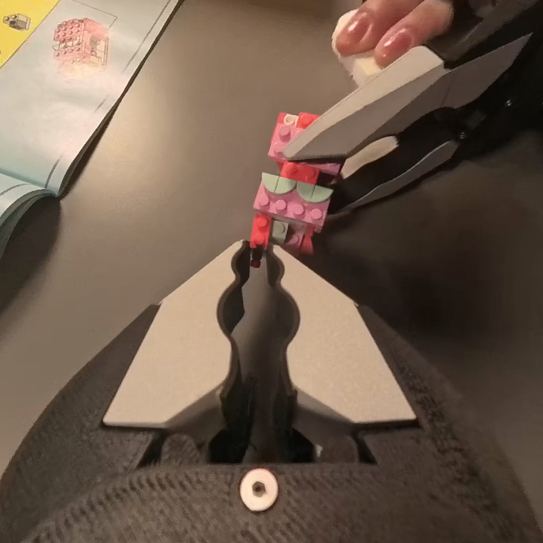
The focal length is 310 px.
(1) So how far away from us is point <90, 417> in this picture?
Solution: 2.5 in
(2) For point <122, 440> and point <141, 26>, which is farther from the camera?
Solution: point <141, 26>
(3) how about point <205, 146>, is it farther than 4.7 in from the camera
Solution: yes
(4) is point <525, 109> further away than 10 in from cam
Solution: no
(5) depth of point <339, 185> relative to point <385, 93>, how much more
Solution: 2.3 in
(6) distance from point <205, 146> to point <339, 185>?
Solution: 3.4 in
